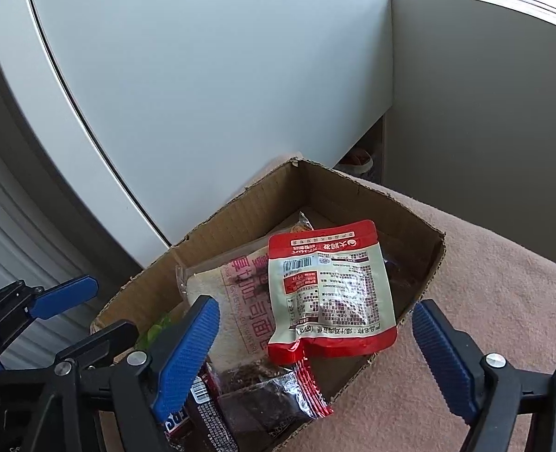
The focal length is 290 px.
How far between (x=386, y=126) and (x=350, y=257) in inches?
25.31

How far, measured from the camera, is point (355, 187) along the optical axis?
230 mm

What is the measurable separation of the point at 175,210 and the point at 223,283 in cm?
13.4

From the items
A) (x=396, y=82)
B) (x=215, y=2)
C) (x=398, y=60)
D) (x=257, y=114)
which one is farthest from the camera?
(x=396, y=82)

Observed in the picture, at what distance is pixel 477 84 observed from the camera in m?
0.444

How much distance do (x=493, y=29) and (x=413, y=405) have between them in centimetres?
63.5

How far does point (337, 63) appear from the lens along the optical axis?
0.409 meters

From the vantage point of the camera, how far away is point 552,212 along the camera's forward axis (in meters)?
0.470

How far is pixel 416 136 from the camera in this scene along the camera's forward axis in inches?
25.77

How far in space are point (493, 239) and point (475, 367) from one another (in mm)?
229

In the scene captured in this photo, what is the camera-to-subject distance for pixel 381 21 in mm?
447

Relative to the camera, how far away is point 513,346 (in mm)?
158

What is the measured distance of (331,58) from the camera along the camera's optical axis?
39.2cm

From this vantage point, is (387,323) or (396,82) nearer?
(387,323)

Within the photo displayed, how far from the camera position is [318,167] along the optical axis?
25.3cm

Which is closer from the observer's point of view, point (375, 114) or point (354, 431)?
point (354, 431)

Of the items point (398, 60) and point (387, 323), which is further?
point (398, 60)

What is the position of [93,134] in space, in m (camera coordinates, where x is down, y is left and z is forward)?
(-0.075, 0.159, 0.196)

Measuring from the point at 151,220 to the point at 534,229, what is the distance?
0.863m

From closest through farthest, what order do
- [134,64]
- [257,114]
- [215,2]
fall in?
[134,64], [215,2], [257,114]

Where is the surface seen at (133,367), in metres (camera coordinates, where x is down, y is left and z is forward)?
(0.042, 0.045, 0.070)

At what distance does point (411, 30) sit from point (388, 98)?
18.7 centimetres

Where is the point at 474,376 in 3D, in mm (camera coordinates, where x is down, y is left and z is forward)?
(43, -54, 58)
